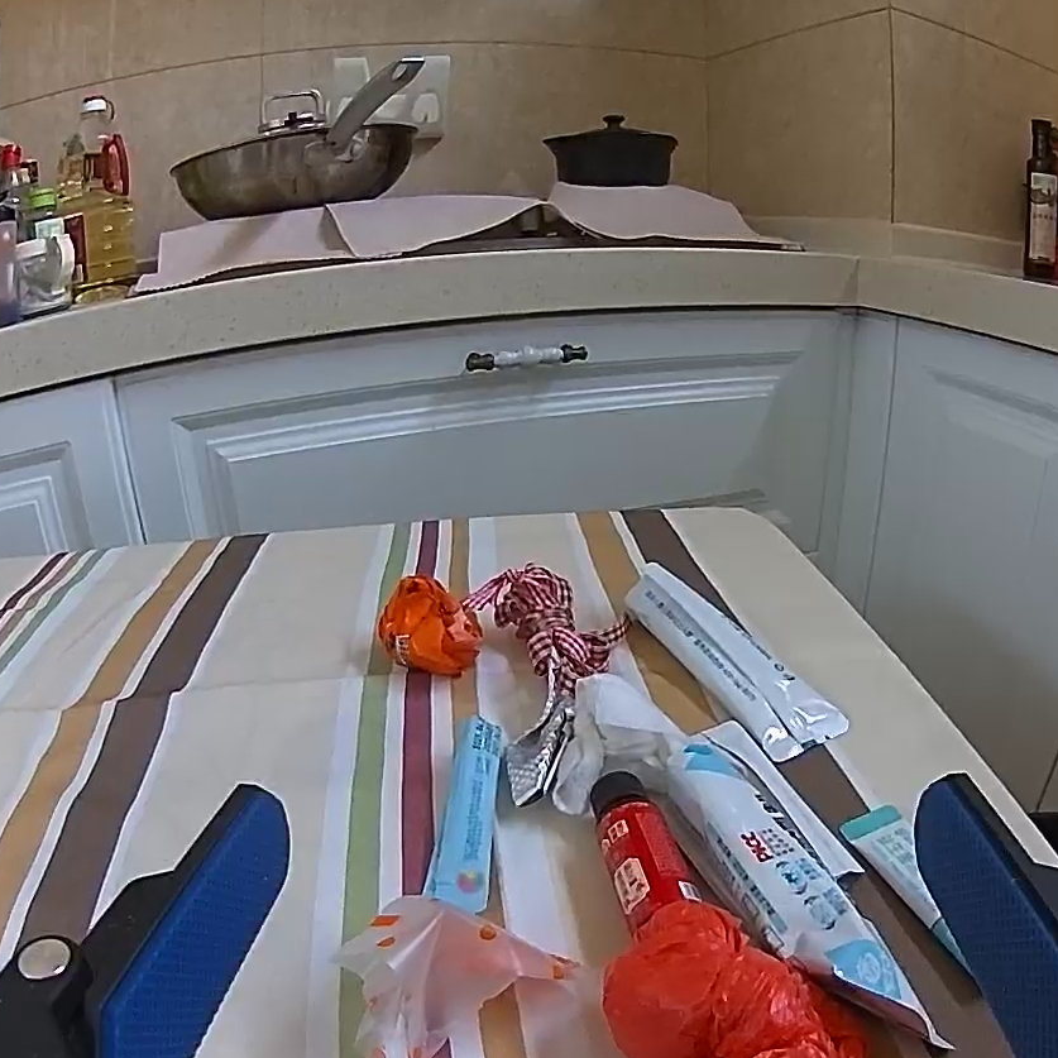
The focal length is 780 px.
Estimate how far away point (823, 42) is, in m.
0.908
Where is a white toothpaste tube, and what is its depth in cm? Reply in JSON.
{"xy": [778, 877], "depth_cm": 21.2}
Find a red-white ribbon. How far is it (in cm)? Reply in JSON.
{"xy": [544, 618], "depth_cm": 36.4}
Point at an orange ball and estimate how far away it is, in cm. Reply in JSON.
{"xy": [426, 623], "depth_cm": 35.0}
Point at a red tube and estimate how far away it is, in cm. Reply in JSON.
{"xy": [638, 852], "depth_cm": 22.8}
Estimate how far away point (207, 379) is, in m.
0.621
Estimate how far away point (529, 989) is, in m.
0.204
